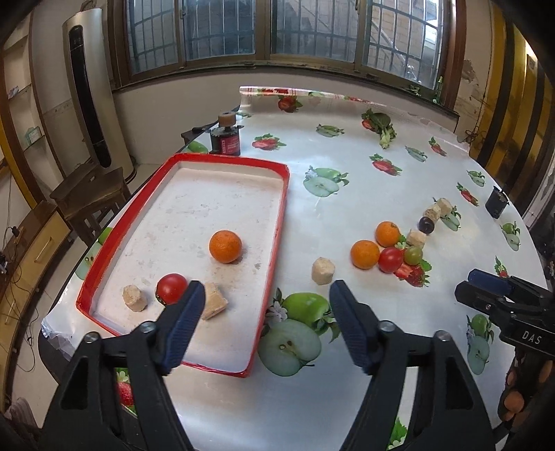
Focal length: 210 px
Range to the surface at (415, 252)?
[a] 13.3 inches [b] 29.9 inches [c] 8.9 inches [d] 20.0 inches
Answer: [c] 8.9 inches
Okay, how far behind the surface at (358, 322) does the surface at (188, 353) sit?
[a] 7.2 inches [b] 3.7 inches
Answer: [b] 3.7 inches
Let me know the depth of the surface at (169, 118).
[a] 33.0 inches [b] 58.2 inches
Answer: [b] 58.2 inches
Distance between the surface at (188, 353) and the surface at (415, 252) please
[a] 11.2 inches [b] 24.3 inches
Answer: [a] 11.2 inches
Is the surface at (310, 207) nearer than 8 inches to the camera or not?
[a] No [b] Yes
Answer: [a] No
